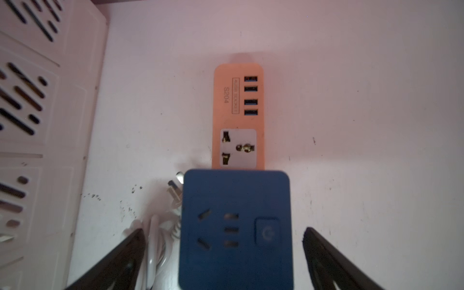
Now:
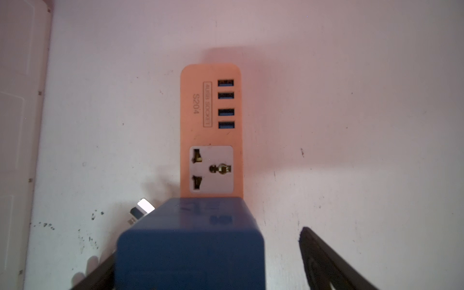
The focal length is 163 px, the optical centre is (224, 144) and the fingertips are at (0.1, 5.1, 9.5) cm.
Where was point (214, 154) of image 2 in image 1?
[240, 136]
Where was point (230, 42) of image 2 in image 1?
[252, 48]
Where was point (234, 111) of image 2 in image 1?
[257, 101]
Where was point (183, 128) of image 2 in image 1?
[216, 113]
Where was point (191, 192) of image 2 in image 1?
[221, 166]
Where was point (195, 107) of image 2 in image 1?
[225, 97]
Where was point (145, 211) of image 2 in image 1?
[180, 184]
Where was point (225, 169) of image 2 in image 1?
[249, 148]
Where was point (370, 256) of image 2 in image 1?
[376, 235]
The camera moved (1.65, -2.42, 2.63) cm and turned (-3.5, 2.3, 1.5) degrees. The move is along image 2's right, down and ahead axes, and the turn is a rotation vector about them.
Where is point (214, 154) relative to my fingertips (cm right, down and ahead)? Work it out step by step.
Match in image 1: (240, 136)
Lens distortion: small
Without the rotation = (240, 136) rotated by (3.5, -2.3, -1.5) degrees = (233, 126)
Shift in y = 126 − 154 = -28 px
Pixels from centre = 126 − 144 = -18 px
Depth = (focal length × move down − pixels from centre × move ahead) / shift = (163 × (-2.42) − (-18) × 2.63) / (-28) = (-394.46 − (-47.34)) / (-28) = -347.12 / (-28) = 12.4 cm
Right of the camera = (x − centre x) × depth / focal length = (214 − 224) × 12.4 / 163 = -0.8 cm
Down from the camera = (y − centre y) × depth / focal length = (154 − 144) × 12.4 / 163 = 0.8 cm
Offset = (right, down, depth) − fingertips = (-0.8, 0.8, 12.4) − (0.1, 5.1, 9.5) = (-0.9, -4.3, 2.9) cm
Between the fingers? no
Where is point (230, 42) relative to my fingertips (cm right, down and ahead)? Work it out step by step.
Match in image 1: (252, 48)
Lens distortion: small
Without the rotation = (252, 48) rotated by (3.5, -2.3, -1.5) degrees = (244, 34)
Shift in x = 244 − 230 = 14 px
Pixels from centre = 244 − 224 = 20 px
Depth = (focal length × move right − pixels from centre × move ahead) / shift = (163 × 1.65 − 20 × 2.63) / 14 = (268.95 − 52.6) / 14 = 216.35 / 14 = 15.5 cm
Right of the camera ≈ 0.5 cm
Down from the camera ≈ -9.1 cm
Offset = (right, down, depth) − fingertips = (0.5, -9.1, 15.5) − (0.1, 5.1, 9.5) = (0.4, -14.2, 6.0) cm
Between the fingers? no
